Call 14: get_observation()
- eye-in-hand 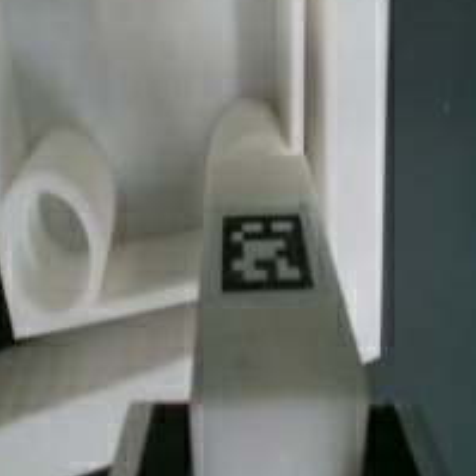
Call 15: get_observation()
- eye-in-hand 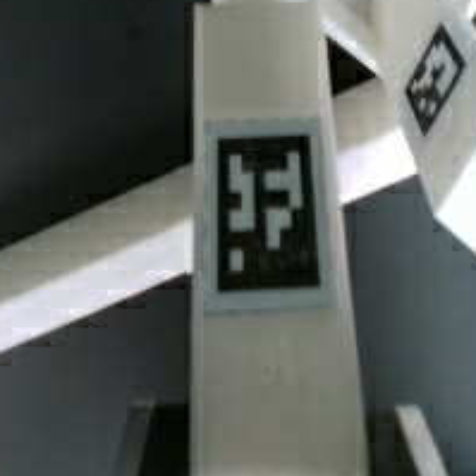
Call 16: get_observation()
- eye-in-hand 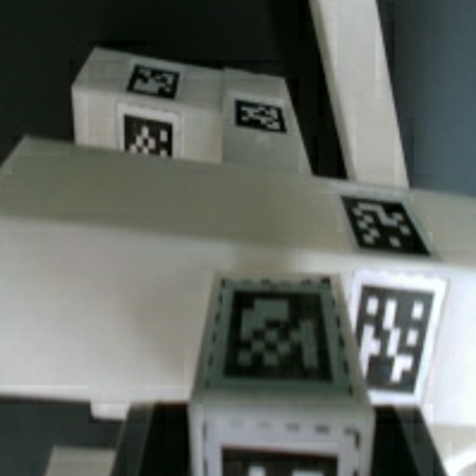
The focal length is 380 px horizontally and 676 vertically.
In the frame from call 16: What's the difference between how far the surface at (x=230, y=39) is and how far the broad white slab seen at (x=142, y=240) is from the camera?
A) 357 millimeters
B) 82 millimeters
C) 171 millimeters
B) 82 millimeters
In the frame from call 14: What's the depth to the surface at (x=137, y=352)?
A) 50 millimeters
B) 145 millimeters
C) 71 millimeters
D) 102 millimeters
B) 145 millimeters
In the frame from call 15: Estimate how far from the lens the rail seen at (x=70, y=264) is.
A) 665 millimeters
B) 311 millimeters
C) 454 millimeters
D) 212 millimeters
D) 212 millimeters
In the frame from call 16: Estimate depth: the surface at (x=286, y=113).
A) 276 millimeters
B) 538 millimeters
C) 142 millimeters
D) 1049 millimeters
C) 142 millimeters
